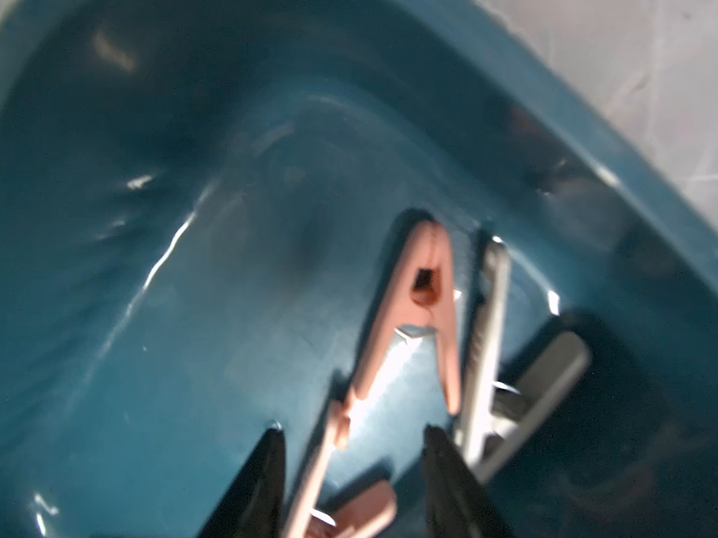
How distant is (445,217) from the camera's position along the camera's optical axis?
0.116 meters

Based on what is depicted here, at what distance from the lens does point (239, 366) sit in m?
0.135

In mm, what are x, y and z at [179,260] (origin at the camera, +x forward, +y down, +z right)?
(122, -3, -61)

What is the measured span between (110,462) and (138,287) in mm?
76

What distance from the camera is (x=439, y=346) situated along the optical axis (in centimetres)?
12.5

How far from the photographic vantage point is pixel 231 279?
0.408ft

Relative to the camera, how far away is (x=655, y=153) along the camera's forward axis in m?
0.107

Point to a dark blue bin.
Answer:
(89, 205)

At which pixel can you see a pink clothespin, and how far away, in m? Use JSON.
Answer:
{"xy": [314, 481], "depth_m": 0.140}

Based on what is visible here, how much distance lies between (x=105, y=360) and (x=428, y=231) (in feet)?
0.409

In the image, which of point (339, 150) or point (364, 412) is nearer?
point (339, 150)

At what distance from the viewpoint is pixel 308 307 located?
12.7cm

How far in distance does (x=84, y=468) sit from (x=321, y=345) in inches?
4.43

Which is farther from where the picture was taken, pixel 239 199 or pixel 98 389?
pixel 98 389

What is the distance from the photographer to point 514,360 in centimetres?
13.0

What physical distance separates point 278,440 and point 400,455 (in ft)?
0.203

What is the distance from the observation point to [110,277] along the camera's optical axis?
114 mm

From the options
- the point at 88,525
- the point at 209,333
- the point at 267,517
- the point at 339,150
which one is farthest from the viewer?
the point at 88,525

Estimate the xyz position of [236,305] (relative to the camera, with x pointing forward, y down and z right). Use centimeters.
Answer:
(12.8, 1.2, -4.3)
